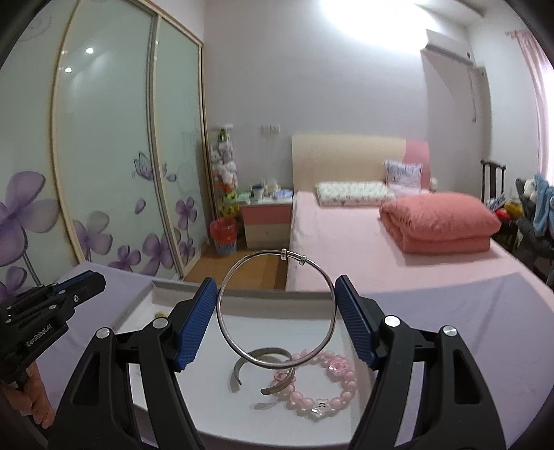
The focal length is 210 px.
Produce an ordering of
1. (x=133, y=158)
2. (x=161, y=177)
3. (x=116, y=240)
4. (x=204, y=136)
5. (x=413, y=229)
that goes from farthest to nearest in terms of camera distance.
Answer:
(x=204, y=136) > (x=161, y=177) > (x=133, y=158) > (x=116, y=240) > (x=413, y=229)

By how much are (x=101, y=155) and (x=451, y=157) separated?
3.085 meters

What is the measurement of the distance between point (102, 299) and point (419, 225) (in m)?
1.171

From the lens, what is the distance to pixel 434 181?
1.778m

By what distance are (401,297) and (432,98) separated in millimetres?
2479

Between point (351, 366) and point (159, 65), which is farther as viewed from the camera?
point (159, 65)

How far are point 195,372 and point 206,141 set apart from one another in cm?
216.2

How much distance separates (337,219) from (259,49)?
1862 mm

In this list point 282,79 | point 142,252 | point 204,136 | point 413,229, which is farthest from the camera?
point 204,136

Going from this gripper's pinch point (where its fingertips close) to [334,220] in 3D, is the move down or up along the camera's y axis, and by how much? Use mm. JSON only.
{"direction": "up", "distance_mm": 69}

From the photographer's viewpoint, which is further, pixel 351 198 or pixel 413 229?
pixel 351 198

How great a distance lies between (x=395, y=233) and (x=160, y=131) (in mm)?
1700

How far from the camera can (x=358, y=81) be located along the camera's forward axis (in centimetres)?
164.7

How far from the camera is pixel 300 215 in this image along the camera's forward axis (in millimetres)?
1532

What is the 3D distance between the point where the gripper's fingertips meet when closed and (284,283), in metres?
1.447

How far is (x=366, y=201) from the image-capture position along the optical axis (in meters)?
1.578

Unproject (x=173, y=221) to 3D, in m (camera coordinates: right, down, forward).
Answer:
(-0.797, -0.029, 1.523)

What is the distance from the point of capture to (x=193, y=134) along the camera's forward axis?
1798 millimetres

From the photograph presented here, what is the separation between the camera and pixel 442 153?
5.711ft

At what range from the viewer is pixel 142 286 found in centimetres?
34.6

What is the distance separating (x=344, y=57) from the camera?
5.146 feet

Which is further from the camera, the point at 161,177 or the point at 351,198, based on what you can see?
the point at 351,198

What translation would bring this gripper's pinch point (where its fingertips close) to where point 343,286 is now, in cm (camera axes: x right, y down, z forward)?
(3.3, -0.5, -2.7)

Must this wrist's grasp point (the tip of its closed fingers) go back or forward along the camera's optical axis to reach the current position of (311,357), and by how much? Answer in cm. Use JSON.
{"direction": "back", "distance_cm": 3.1}

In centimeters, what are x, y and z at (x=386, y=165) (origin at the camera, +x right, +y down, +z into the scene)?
(105.3, -56.7, 180.4)

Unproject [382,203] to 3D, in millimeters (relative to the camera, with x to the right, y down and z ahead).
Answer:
(840, -176, 1554)

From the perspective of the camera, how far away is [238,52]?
1.660m
